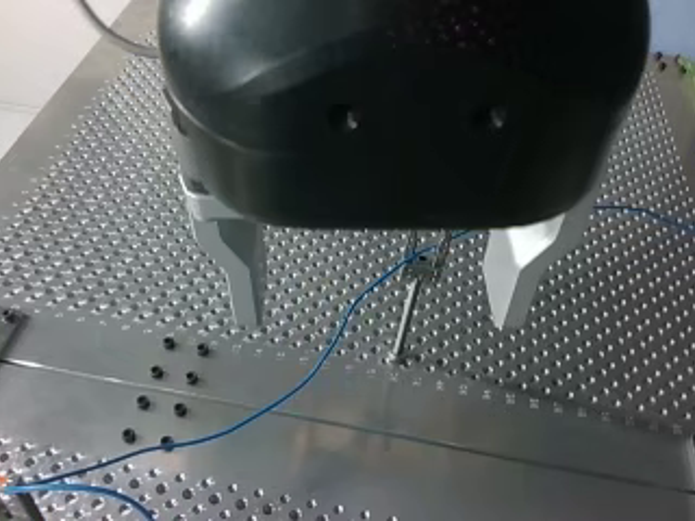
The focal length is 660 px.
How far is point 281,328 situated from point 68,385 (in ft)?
0.60

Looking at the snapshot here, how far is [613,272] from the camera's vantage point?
681mm

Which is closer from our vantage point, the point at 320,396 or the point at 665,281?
the point at 320,396

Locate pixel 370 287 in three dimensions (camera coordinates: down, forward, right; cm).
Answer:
(2.6, 63.4, 2.2)

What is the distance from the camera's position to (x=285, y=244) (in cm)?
66.6

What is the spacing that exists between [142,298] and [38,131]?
28.9 cm

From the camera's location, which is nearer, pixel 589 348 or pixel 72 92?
pixel 589 348

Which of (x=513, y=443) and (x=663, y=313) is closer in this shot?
(x=513, y=443)

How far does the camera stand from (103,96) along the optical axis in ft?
2.66

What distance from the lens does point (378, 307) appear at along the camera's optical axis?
2.032 ft

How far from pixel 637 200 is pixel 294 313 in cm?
42.8

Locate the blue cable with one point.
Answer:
[322, 359]

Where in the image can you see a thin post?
[409,309]

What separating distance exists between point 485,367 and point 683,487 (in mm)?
175

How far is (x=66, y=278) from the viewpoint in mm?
607

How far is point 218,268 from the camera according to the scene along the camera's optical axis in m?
0.64

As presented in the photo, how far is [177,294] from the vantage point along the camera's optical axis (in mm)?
607

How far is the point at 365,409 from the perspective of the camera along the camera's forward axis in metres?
0.54

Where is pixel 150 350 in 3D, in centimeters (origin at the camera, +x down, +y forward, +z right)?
(7.8, 56.1, -16.9)
